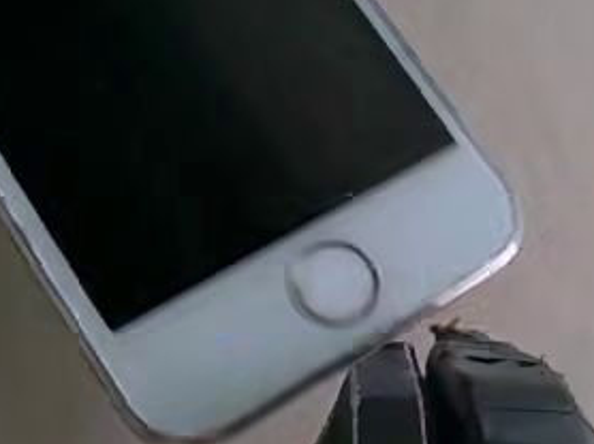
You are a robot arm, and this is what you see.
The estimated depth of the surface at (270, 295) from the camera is 99 mm.
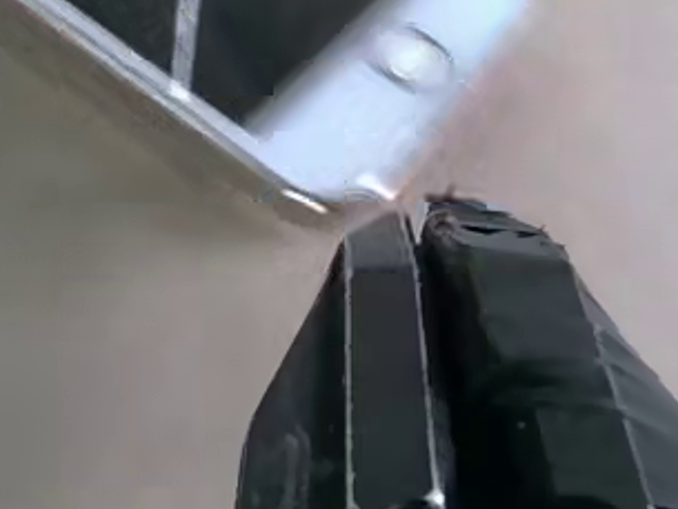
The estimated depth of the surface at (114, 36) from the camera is 121 mm.
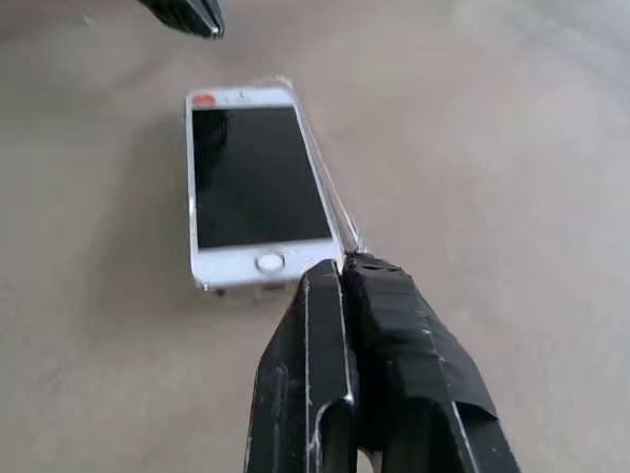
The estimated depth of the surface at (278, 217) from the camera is 166 mm.
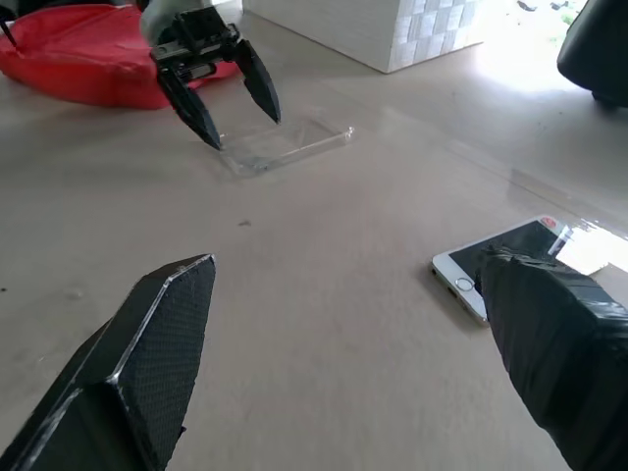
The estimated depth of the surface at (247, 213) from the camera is 282 mm.
